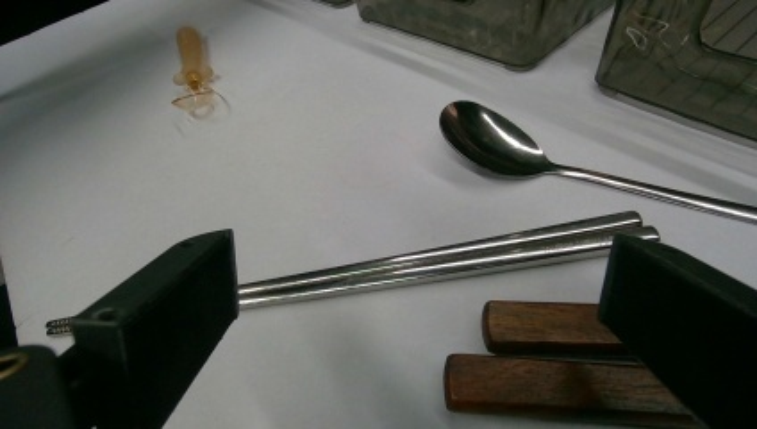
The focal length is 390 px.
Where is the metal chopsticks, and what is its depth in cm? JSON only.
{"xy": [447, 260], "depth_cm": 14.5}
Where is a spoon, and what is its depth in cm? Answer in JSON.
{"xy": [486, 136], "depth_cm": 16.6}
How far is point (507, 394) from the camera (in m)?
0.105
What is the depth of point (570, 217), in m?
0.148
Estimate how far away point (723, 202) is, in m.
0.138
